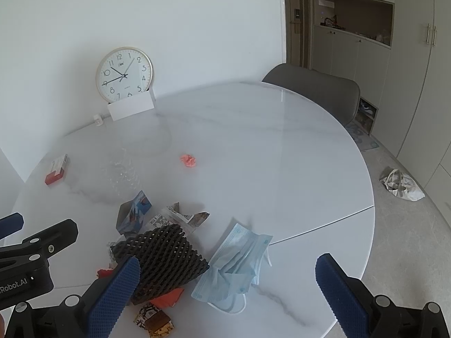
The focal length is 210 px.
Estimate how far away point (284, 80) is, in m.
0.833
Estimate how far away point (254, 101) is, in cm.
73.0
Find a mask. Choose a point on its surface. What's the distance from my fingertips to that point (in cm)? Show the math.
Where the fingertips would meet: pixel (228, 255), depth: about 12.9 cm
Mask: pixel (236, 267), depth: about 34.1 cm
Ahead = object depth - fingertip depth = 34.1 - 12.9 = 21.2 cm
Right of the fingertips: about 1.5 cm
Down from the fingertips: about 8.1 cm
Straight-line distance = sqrt(ahead^2 + right^2 + down^2) = sqrt(21.2^2 + 1.5^2 + 8.1^2) = 22.7 cm
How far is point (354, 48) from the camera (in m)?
1.413
